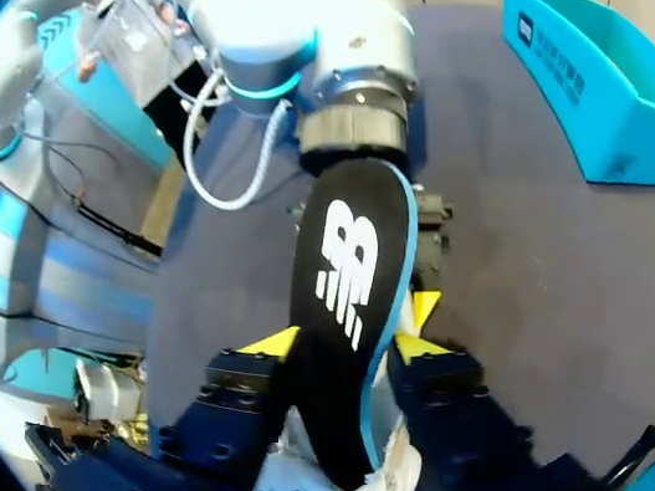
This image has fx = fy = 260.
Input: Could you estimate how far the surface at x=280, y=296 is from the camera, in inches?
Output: The camera is 11.3 in from the surface at x=280, y=296.
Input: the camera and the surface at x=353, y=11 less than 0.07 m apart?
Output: No
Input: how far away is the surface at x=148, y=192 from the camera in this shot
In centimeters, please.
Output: About 195.7 cm.
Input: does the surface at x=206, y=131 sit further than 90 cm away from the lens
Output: No
